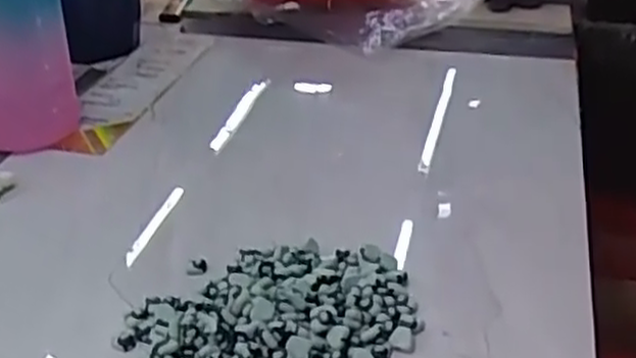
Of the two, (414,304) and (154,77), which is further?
(154,77)

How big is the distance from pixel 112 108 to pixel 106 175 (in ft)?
0.360

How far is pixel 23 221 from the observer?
1.649 ft

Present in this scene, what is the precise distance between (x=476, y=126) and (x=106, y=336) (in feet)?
1.069

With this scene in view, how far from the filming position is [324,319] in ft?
1.278

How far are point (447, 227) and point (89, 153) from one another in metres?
0.269

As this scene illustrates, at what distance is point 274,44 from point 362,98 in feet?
0.503

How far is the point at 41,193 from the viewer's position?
52.6 cm

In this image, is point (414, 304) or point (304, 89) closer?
point (414, 304)

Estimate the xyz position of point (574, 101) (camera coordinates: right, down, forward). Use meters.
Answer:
(0.207, -0.063, 0.652)

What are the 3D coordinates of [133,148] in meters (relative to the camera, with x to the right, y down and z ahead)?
(-0.138, -0.023, 0.588)

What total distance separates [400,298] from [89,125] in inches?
12.64

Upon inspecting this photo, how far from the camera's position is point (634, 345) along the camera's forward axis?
1587 millimetres

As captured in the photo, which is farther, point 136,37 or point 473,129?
point 136,37

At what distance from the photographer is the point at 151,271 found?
447mm

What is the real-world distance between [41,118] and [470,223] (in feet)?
1.025

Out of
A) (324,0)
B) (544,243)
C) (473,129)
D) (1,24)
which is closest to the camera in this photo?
(544,243)

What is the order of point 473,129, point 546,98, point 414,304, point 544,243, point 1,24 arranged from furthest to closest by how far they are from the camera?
point 546,98 → point 473,129 → point 1,24 → point 544,243 → point 414,304

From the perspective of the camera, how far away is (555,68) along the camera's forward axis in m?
0.695

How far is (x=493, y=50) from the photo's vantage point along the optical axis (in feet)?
2.369

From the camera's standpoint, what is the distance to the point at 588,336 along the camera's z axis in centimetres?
40.5

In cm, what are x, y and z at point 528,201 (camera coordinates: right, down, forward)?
(13.3, 1.4, 50.9)

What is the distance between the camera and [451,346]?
0.394 metres
